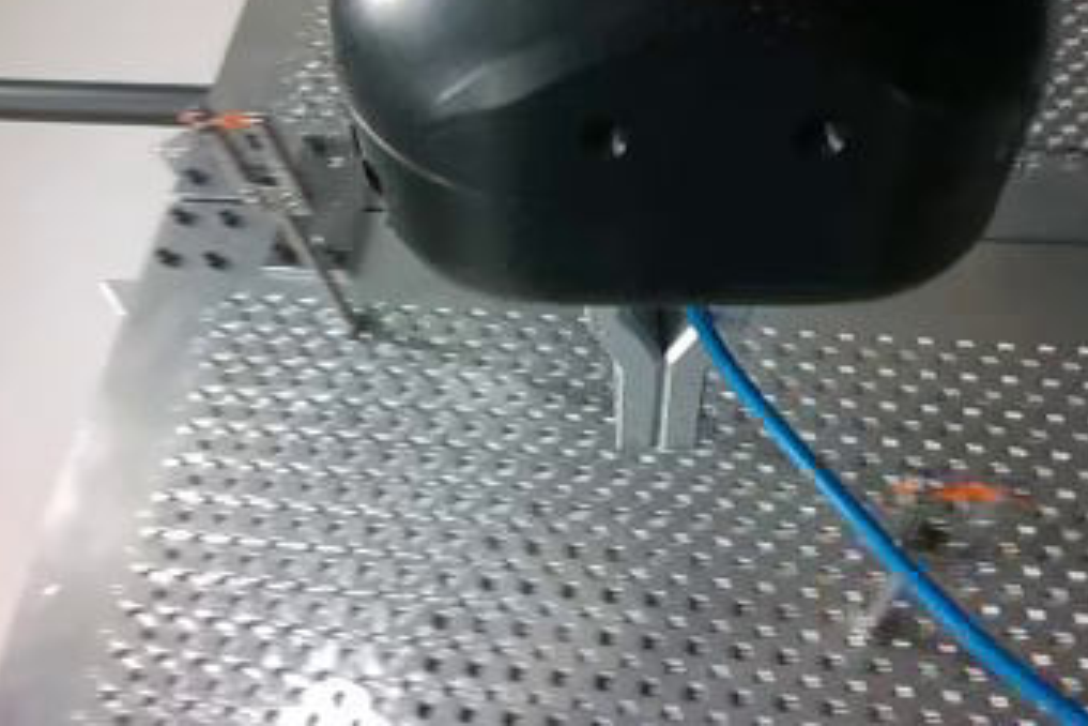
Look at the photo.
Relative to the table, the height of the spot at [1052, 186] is 0.0 in.
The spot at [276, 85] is 0.7 in above the table.
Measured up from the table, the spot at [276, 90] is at 0.7 in.
